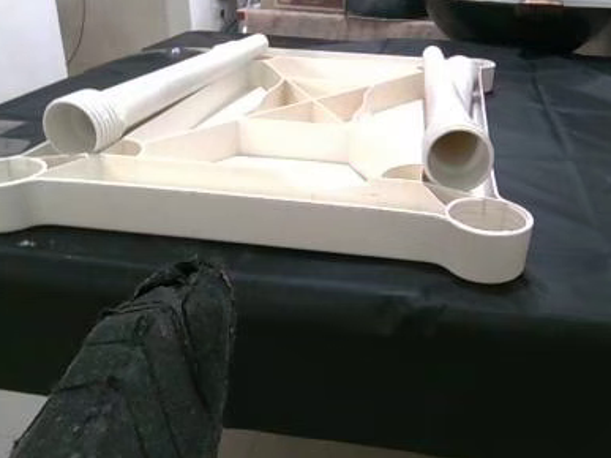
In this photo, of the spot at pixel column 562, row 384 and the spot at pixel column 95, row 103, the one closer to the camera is the spot at pixel column 562, row 384.
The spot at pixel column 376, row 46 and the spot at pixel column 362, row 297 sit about 77 cm from each other.
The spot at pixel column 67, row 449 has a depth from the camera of 7 cm.
